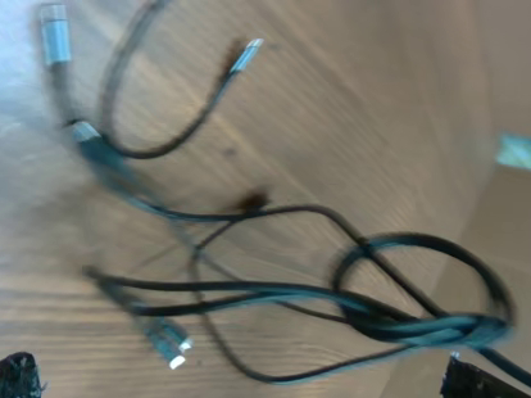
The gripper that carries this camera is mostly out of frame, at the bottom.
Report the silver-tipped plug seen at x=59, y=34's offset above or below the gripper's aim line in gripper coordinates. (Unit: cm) up 7.0 centimetres
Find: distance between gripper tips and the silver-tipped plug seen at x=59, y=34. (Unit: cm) 22.5 centimetres
